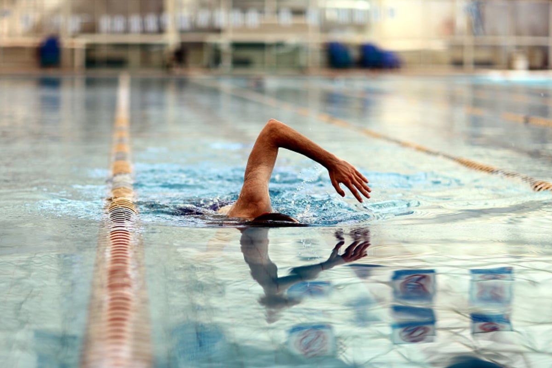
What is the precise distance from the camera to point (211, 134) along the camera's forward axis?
331 inches

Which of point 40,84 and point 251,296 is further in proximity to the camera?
point 40,84

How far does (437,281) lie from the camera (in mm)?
2525

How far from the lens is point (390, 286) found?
2.45 m

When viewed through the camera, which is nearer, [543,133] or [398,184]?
[398,184]

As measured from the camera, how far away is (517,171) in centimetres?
545

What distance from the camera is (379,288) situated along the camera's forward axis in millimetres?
2428

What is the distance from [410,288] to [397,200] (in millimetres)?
1910

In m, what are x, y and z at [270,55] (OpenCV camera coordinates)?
(-0.20, -4.66, 29.61)

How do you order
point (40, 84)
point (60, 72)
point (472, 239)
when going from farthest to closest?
point (60, 72) → point (40, 84) → point (472, 239)

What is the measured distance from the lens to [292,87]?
62.3ft

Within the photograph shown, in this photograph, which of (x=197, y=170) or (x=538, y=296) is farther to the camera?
(x=197, y=170)

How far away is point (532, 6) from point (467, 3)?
9.37 ft

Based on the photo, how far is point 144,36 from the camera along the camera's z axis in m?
28.8

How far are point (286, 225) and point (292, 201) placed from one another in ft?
2.50

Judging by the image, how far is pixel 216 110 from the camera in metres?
11.7

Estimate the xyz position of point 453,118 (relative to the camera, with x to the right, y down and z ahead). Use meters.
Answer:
(2.26, -0.83, 10.39)

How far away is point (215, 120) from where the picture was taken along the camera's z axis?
999 centimetres

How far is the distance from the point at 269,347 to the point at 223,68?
27.8 m

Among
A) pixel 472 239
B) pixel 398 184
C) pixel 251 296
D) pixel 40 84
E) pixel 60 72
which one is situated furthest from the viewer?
pixel 60 72

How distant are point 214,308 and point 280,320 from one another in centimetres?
21

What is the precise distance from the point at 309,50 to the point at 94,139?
22.4 metres

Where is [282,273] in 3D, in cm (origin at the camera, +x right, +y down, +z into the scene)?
(2, 28, 261)
